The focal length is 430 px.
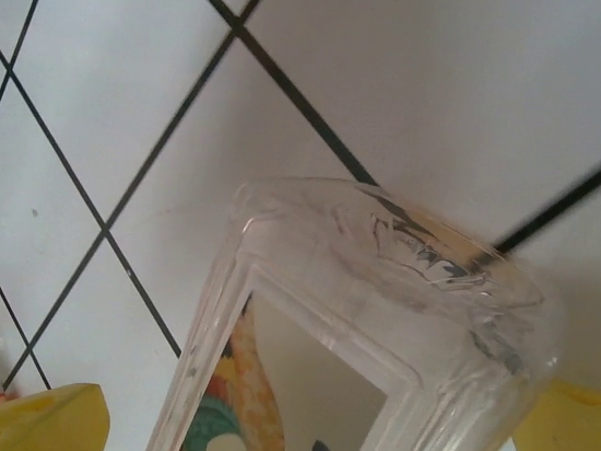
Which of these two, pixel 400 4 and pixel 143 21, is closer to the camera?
pixel 400 4

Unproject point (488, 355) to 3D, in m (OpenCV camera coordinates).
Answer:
(0.045, 0.031, 0.102)

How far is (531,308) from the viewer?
0.097 meters

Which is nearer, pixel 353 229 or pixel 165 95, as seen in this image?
pixel 353 229

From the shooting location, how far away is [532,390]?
8.4cm

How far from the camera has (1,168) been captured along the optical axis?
8.72 inches

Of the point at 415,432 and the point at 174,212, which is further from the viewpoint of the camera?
the point at 174,212

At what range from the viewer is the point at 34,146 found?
0.203 meters

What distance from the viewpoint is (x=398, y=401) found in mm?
107

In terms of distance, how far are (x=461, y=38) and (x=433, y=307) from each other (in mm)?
65

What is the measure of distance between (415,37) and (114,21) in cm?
11.9

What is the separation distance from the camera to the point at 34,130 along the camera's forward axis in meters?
0.202

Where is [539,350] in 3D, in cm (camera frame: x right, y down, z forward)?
(5.4, 2.8, 9.7)

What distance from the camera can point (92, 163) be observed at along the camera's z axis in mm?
180

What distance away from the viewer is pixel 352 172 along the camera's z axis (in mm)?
119

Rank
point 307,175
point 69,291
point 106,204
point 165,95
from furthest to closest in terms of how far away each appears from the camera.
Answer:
point 69,291, point 106,204, point 165,95, point 307,175

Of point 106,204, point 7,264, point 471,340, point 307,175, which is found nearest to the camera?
point 471,340

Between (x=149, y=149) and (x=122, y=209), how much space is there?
0.095 feet

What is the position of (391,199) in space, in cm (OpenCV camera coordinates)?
(2.4, -0.7, 11.4)

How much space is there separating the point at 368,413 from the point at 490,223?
0.185 ft

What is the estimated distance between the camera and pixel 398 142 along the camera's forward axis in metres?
0.112

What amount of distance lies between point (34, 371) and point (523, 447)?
0.235 meters
